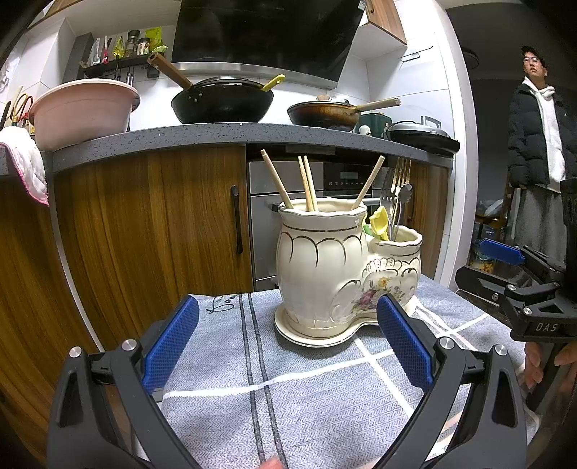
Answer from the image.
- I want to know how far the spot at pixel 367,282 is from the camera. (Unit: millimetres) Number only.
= 203
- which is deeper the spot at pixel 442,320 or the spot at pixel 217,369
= spot at pixel 442,320
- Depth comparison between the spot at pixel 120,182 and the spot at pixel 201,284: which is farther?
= spot at pixel 201,284
